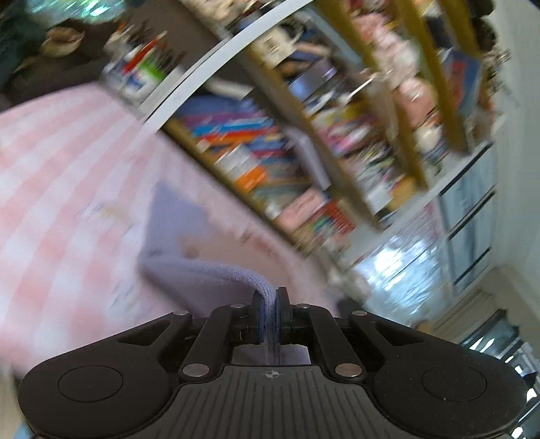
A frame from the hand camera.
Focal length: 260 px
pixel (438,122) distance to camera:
31.5 in
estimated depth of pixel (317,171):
30.4 in
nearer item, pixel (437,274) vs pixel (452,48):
pixel (452,48)
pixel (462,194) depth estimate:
58.9 in
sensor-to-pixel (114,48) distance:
20.2 in
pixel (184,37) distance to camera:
26.6 in
